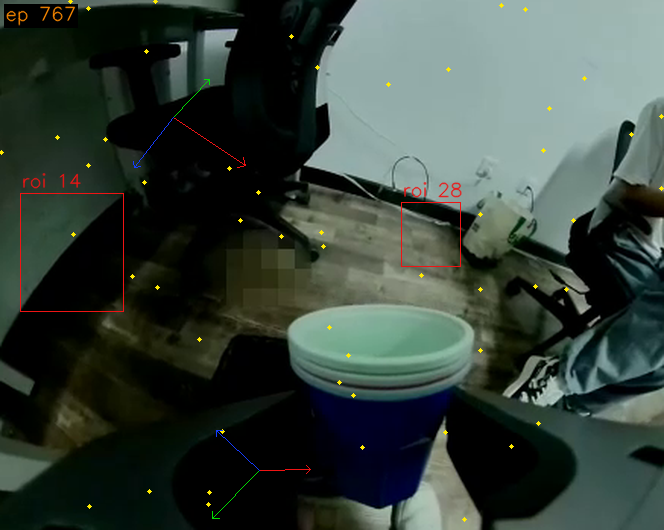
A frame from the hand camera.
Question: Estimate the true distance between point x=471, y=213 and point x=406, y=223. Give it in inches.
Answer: About 15.8 inches.

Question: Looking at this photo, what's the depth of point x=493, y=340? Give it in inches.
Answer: About 27.5 inches.

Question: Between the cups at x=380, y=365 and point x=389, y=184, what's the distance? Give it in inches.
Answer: About 47.0 inches.

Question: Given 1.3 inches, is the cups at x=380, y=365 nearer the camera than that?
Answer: Nope.

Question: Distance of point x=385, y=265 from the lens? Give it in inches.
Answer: About 35.1 inches.

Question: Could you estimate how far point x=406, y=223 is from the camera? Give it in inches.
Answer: About 43.6 inches.

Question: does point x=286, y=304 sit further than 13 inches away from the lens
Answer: Yep.

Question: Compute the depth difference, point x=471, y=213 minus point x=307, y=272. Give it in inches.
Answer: About 11.4 inches.

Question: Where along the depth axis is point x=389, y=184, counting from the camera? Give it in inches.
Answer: About 44.5 inches.

